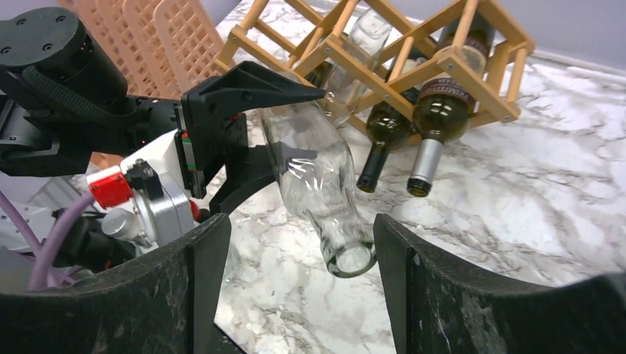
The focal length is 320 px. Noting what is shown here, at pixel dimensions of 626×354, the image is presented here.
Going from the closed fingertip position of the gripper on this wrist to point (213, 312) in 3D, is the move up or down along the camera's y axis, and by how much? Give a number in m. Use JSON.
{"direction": "down", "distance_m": 0.032}

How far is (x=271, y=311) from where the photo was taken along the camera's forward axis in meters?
0.508

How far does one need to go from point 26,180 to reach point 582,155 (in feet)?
3.624

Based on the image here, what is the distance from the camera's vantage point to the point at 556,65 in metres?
0.586

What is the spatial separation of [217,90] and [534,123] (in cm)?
54.3

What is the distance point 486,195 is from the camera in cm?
50.8

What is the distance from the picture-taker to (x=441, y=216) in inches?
20.10

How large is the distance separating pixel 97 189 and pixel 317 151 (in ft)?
0.466

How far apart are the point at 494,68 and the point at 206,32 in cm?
46.7

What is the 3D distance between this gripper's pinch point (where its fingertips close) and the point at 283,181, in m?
0.099

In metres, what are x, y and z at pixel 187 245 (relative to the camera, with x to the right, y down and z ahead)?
(-0.040, 0.021, 0.102)

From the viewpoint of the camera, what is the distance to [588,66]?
568 mm

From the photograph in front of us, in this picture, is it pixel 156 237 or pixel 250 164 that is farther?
pixel 250 164

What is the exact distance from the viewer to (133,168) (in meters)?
0.189

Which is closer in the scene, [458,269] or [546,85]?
[458,269]

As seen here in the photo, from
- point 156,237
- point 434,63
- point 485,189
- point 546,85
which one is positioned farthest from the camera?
point 546,85

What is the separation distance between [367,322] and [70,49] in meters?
0.460

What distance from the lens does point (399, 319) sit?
0.106 metres

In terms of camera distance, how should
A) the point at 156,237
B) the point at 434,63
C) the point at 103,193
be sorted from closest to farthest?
the point at 103,193
the point at 156,237
the point at 434,63

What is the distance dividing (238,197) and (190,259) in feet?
0.599

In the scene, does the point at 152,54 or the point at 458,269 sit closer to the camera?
the point at 458,269

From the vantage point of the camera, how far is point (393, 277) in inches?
4.48

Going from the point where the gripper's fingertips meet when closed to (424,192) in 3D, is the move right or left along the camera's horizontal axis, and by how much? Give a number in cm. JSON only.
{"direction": "right", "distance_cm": 13.3}

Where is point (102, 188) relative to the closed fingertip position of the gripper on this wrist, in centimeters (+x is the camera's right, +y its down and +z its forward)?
(-11.3, -1.4, 2.7)

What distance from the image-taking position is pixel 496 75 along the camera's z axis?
0.416 metres

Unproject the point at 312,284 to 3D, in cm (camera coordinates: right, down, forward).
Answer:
(-0.3, 16.8, 51.1)

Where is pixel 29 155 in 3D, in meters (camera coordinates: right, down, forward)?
(-0.235, -0.020, 0.260)
